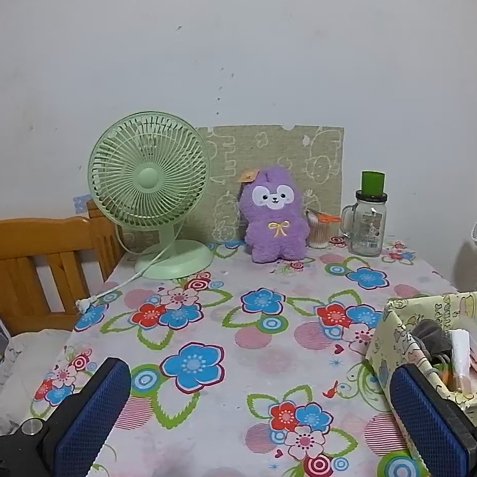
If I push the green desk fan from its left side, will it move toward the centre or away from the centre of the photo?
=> toward the centre
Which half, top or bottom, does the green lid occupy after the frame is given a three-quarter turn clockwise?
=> top
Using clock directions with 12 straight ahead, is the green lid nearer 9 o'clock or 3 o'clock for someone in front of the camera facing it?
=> 9 o'clock
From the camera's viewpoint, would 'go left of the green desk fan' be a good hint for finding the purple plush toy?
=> no
